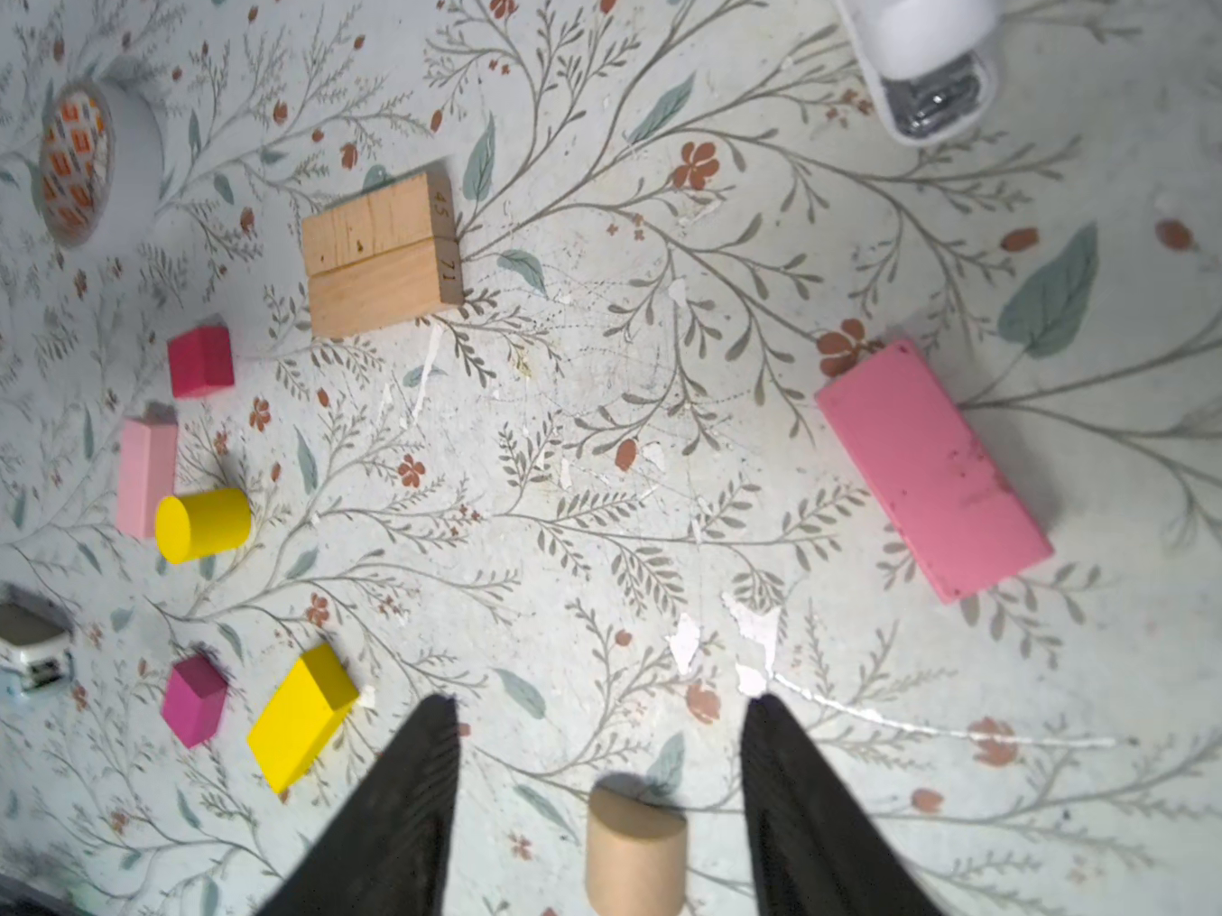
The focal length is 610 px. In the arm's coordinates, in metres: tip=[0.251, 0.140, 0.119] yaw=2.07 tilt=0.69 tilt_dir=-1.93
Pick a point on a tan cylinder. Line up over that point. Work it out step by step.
Tan cylinder: at (636, 836)
Where the gripper would land: (762, 564)
Error right in the image ≈ -0.037 m
Error up in the image ≈ -0.083 m
Image right, in the arm's axes = (cos(yaw), sin(yaw)) = (cos(2.07), sin(2.07)) = (-0.479, 0.878)
Image up, in the arm's axes = (-sin(yaw), cos(yaw)) = (-0.878, -0.479)
Move = error right × image right + error up × image up = -0.037 × (-0.479, 0.878) + (-0.083) × (-0.878, -0.479) = (0.091, 0.007) m
Target = tip + move = (0.251, 0.140) + (0.091, 0.007) = (0.342, 0.147) m
Distance to move = √(0.091² + 0.007²) = 0.091 m
Lined up before the move (within 0.02 m)? 0.091 ≥ 0.02, so no
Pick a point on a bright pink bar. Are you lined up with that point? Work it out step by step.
Bright pink bar: at (967, 527)
Where the gripper would land: (762, 564)
Error right in the image ≈ 0.056 m
Error up in the image ≈ 0.019 m
Image right, in the arm's axes = (cos(yaw), sin(yaw)) = (cos(2.07), sin(2.07)) = (-0.479, 0.878)
Image up, in the arm's axes = (-sin(yaw), cos(yaw)) = (-0.878, -0.479)
Move = error right × image right + error up × image up = 0.056 × (-0.479, 0.878) + 0.019 × (-0.878, -0.479) = (-0.044, 0.040) m
Target = tip + move = (0.251, 0.140) + (-0.044, 0.040) = (0.207, 0.180) m
Distance to move = √((-0.044)² + 0.040²) = 0.059 m
Lined up (within 0.02 m)? 0.059 ≥ 0.02, so no
